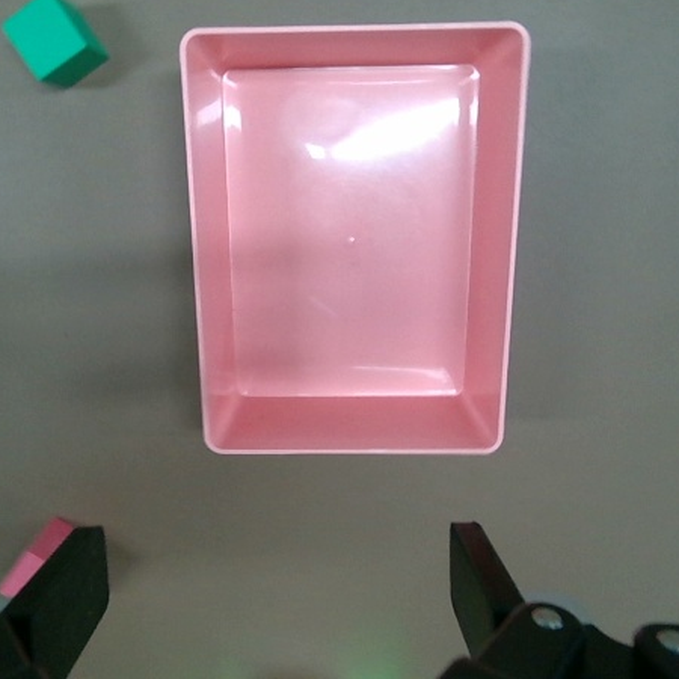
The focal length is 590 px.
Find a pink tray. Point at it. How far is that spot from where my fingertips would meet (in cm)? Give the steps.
Where the fingertips would meet: at (278, 532), depth ≈ 16.4 cm
Pink tray: at (355, 151), depth ≈ 50.7 cm
Ahead = object depth − fingertip depth = 50.7 − 16.4 = 34.3 cm
Right of the fingertips ≈ 4.4 cm
Down from the fingertips ≈ -20.5 cm
Straight-line distance = √(ahead² + right² + down²) = √(34.3² + 4.4² + (-20.5)²) = 40.2 cm
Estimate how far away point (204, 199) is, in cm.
45.2
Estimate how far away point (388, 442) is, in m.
0.480
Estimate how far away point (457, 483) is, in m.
0.586
